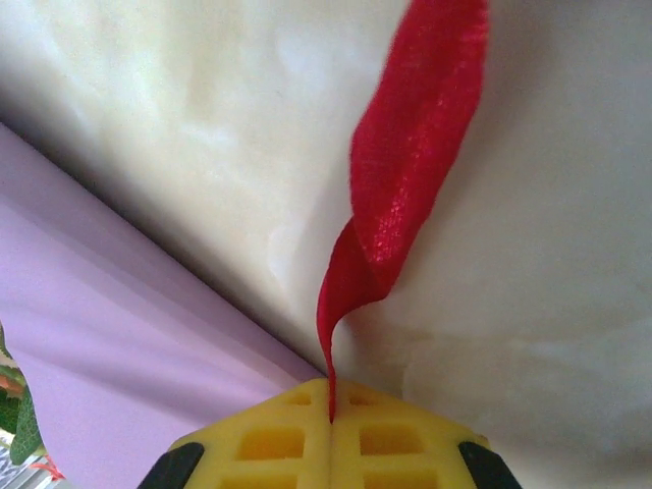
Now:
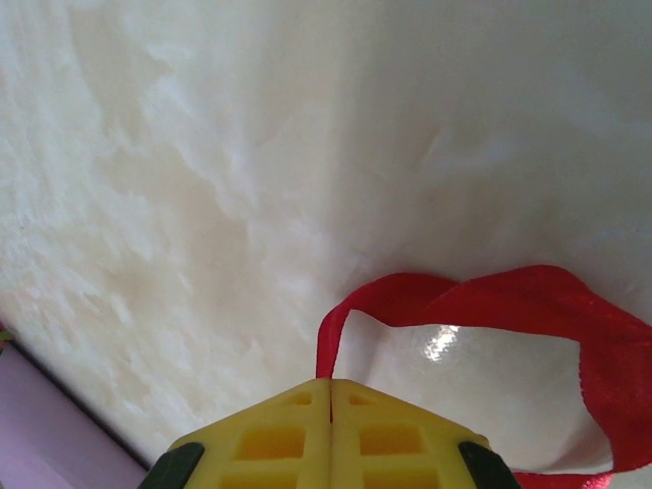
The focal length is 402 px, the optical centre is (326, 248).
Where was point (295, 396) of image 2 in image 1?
on the gripper
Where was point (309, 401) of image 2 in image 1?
on the gripper
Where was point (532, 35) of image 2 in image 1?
out of view
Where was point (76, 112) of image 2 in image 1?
out of view
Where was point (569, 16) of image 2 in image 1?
out of view
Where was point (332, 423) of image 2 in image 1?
on the gripper
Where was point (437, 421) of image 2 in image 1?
on the gripper
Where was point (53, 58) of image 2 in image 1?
out of view
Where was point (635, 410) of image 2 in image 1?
out of view
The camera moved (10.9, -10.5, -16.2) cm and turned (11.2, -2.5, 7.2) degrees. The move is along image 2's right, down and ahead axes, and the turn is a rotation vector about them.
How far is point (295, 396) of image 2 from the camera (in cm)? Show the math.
In image 1: it moves with the camera, so can't triangulate
Depth by eye ≈ 8.1 cm
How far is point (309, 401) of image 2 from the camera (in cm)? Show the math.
In image 1: it moves with the camera, so can't triangulate
Depth by eye ≈ 8.1 cm
